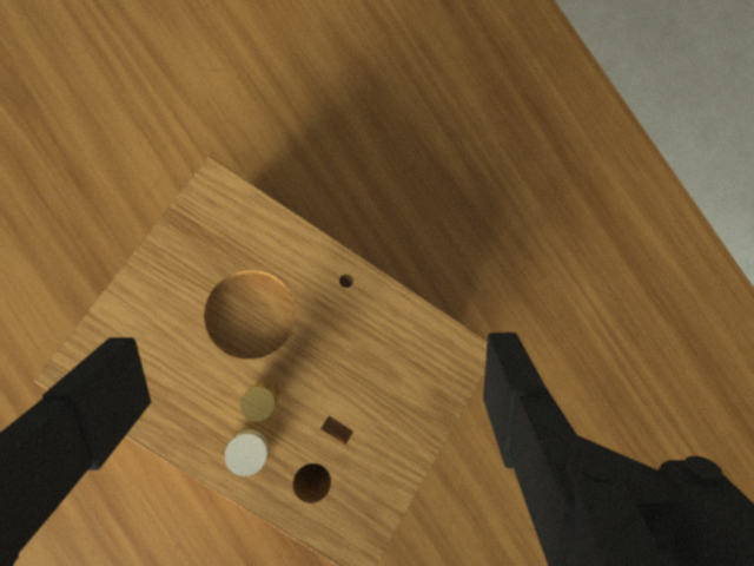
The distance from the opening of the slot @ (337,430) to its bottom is 0.007 m.
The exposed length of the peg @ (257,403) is 0.030 m.
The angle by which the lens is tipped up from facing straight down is 11°.
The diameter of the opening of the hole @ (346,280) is 0.006 m.
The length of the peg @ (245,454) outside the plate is 0.009 m.
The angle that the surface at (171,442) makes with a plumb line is 90°.
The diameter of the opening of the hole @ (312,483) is 0.016 m.
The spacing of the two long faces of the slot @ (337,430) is 0.006 m.
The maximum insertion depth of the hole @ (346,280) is 0.012 m.
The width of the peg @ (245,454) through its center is 0.016 m.
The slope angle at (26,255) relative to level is 0°.
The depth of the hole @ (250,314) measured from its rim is 0.008 m.
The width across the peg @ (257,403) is 0.012 m.
